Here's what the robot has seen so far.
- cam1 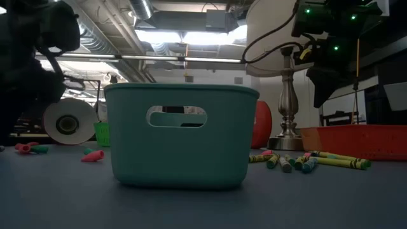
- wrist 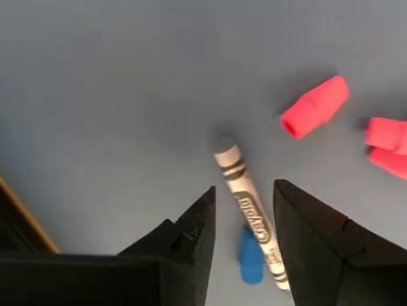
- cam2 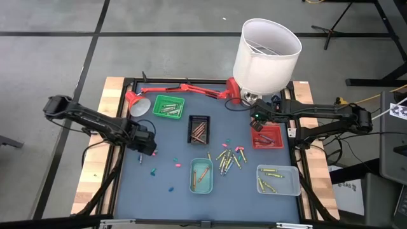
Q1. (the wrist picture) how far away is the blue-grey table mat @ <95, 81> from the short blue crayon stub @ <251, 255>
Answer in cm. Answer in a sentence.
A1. The distance separating the short blue crayon stub @ <251, 255> and the blue-grey table mat @ <95, 81> is roughly 9.3cm.

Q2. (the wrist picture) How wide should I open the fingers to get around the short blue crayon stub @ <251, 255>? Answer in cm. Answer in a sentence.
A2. A gripper closing on the short blue crayon stub @ <251, 255> needs an opening of about 1.0cm.

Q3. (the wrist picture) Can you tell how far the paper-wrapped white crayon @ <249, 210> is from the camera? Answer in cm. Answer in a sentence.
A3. From the look of it, the paper-wrapped white crayon @ <249, 210> is 11.9cm from the camera.

